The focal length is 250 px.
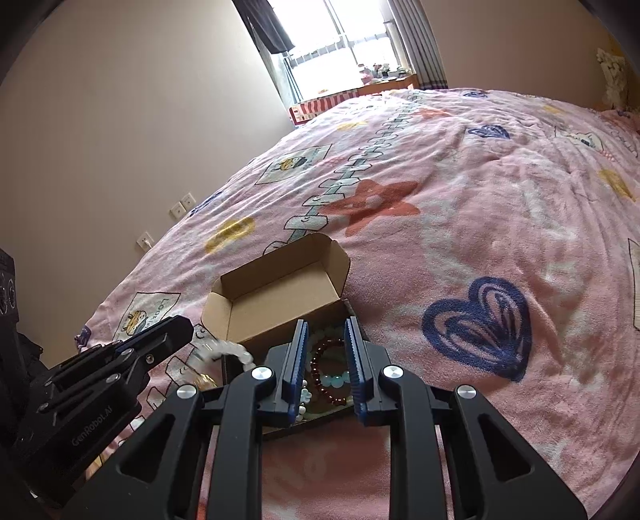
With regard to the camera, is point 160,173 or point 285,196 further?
point 160,173

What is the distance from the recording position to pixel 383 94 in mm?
1114

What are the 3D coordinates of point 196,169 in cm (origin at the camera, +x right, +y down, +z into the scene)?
(-85.4, -63.9, 141.5)

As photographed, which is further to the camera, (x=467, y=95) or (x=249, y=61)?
(x=249, y=61)

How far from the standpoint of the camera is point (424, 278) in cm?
26.4

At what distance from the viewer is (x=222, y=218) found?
569 mm

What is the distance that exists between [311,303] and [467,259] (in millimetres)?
193

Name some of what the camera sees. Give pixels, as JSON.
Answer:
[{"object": "dark red bead bracelet", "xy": [320, 360]}]

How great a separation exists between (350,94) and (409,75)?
0.602m

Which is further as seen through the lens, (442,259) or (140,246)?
(140,246)

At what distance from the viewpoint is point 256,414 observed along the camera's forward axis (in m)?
0.063

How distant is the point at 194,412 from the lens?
59 mm

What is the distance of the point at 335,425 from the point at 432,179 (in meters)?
0.414

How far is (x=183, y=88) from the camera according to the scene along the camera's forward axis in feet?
3.732

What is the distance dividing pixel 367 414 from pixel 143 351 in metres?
0.127

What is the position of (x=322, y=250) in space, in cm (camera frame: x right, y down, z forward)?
(0.0, -1.8, 33.1)

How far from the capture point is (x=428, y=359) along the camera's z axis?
0.206 metres

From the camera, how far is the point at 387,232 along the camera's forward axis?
0.333 m
